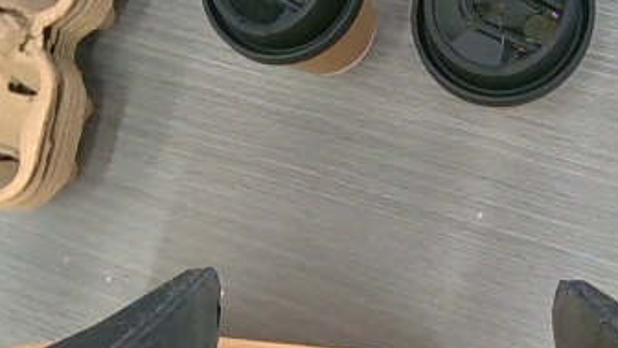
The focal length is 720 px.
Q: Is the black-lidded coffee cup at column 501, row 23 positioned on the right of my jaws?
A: yes
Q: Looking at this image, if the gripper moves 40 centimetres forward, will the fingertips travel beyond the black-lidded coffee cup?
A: yes
